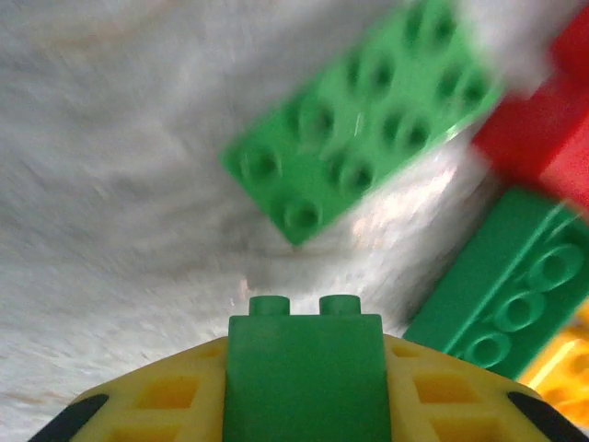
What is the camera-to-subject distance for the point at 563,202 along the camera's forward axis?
0.304 ft

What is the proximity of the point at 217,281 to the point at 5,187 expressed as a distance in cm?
6.4

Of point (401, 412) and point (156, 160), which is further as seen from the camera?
point (156, 160)

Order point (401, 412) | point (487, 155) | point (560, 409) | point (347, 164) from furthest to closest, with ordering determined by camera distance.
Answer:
1. point (560, 409)
2. point (487, 155)
3. point (347, 164)
4. point (401, 412)

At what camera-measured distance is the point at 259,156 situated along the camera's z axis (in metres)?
0.084

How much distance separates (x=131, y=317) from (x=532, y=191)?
0.129 m

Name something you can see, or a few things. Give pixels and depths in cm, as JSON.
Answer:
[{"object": "small green brick", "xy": [306, 378], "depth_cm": 6.6}]

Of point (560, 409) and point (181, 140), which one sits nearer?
point (181, 140)

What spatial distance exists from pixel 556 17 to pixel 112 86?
0.122 meters

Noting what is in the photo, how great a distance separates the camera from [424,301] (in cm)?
12.8

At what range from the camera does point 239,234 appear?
11.1cm

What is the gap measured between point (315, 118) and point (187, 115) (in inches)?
1.47

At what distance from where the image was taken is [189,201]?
0.106 m

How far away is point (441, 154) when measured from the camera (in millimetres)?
110

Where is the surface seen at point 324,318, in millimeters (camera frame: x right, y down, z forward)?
(5, 19, 70)

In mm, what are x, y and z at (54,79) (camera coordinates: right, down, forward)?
(-62, -36, 91)

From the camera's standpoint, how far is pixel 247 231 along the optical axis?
0.111 metres

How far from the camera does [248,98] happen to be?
98 millimetres
